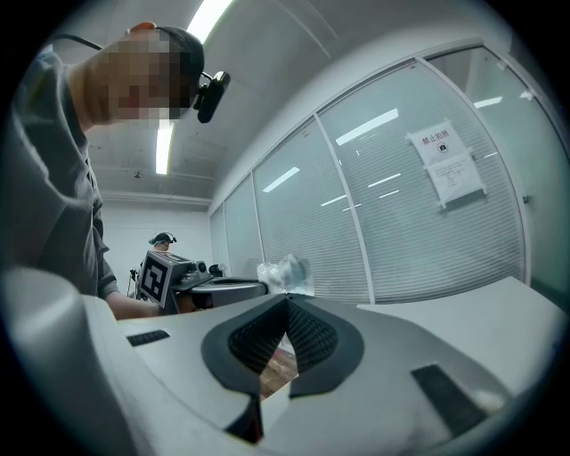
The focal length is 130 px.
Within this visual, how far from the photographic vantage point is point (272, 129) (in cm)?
147.5

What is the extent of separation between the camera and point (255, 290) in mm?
188

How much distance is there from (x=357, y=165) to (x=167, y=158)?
2583mm

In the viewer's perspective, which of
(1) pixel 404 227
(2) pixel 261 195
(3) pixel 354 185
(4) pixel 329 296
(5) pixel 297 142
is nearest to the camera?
(1) pixel 404 227

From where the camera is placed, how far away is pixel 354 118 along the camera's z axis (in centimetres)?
81.3

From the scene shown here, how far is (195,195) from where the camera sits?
317.7cm

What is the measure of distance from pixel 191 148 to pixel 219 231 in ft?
6.530

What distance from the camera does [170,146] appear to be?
1.470m

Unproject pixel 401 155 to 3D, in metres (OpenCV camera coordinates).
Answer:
(0.721, -0.447, 0.630)

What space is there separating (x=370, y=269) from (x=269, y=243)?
1037 mm

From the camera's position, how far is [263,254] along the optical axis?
157.2cm

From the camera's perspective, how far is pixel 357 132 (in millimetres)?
816

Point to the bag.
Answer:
(282,272)

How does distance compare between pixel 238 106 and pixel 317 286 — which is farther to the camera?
pixel 238 106

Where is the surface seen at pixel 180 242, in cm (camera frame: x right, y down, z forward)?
(-259.8, 39.4, 279.6)

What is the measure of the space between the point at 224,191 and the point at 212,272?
5.821 ft

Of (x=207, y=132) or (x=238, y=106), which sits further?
(x=207, y=132)

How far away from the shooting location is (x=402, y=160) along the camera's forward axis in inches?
24.86
